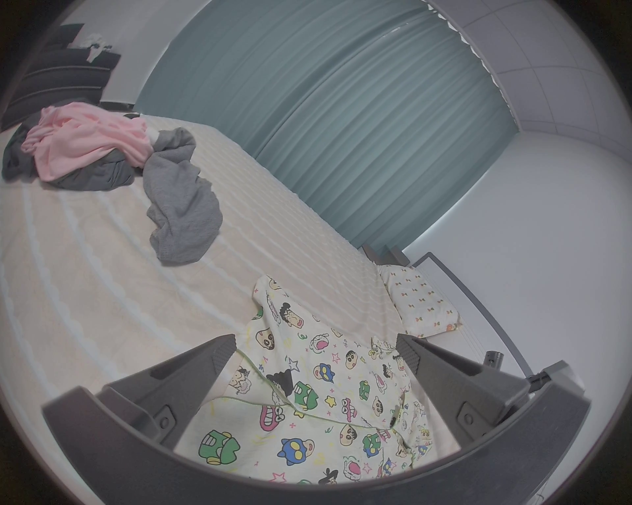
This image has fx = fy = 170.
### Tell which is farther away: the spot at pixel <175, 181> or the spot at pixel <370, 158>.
The spot at pixel <370, 158>

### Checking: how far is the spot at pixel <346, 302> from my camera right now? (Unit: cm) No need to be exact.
57cm

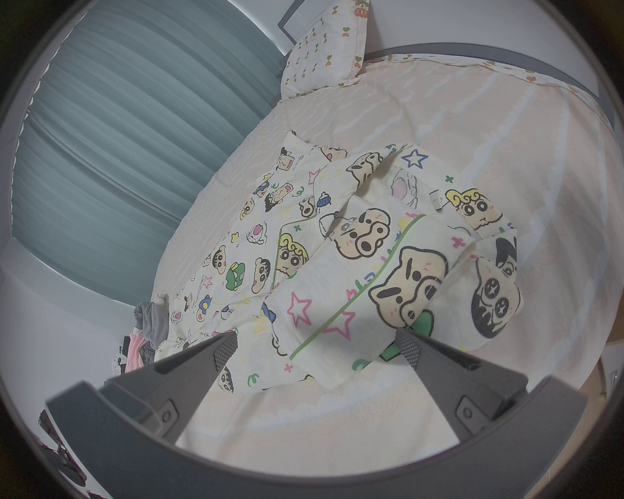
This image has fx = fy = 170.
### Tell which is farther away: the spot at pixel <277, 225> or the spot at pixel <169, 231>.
The spot at pixel <169, 231>

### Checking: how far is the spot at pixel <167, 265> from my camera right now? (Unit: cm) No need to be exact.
82cm

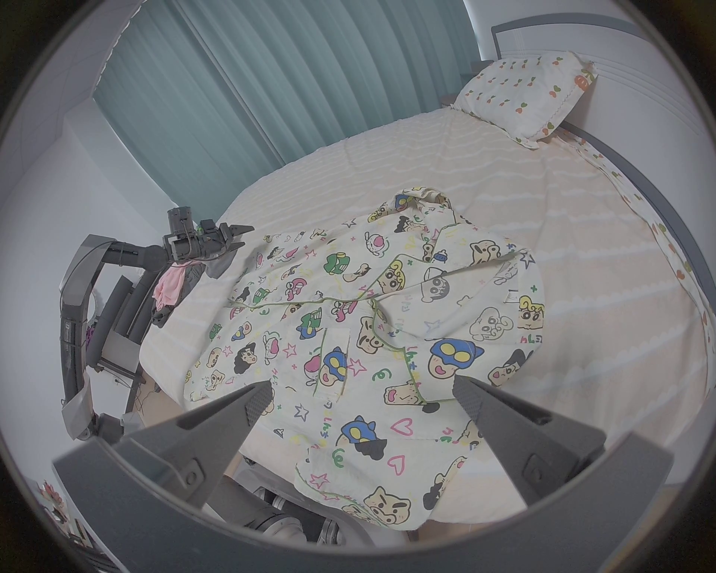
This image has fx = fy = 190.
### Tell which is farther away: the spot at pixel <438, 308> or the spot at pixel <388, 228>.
The spot at pixel <388, 228>

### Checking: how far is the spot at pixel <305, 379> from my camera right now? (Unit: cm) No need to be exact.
24cm

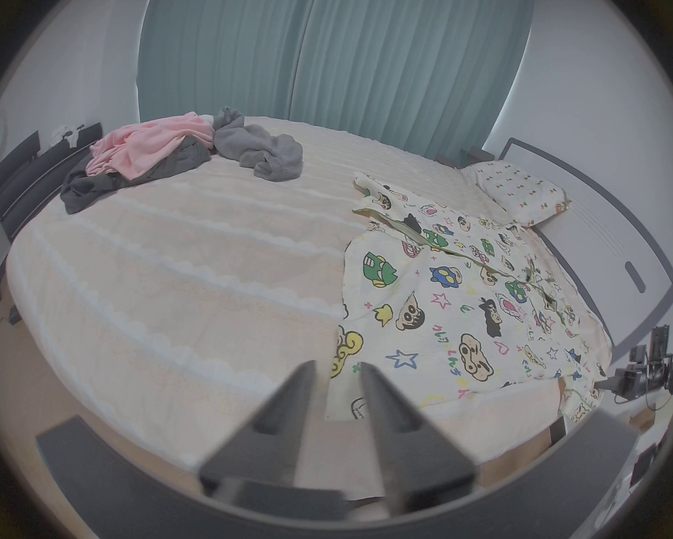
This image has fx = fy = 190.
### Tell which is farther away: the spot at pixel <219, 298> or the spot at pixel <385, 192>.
The spot at pixel <385, 192>

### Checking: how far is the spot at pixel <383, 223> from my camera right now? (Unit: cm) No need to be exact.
30cm

